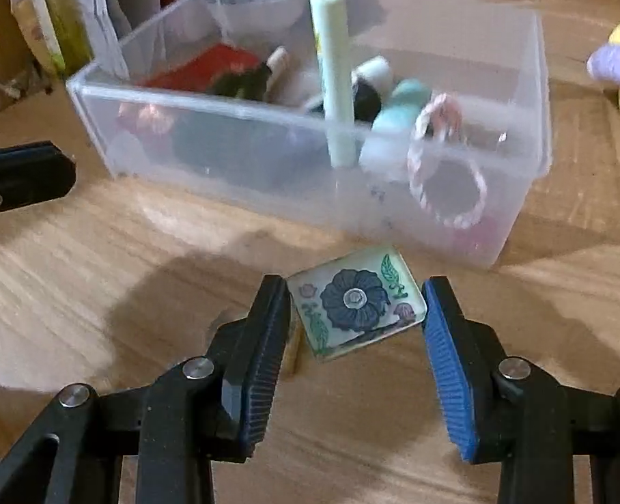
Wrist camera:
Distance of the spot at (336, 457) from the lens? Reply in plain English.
Somewhere near 15.6cm.
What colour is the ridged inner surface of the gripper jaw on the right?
Blue
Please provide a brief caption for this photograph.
A robotic gripper around a small floral tile
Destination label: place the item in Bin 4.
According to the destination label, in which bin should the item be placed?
Bin 4
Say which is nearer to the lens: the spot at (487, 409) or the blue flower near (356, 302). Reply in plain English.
the spot at (487, 409)
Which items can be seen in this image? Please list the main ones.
Gripper jaws, floral tile, clear plastic bin, pale green tube, twisted band, wooden surface
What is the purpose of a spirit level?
A spirit level shows whether a surface is perfectly horizontal or vertical.
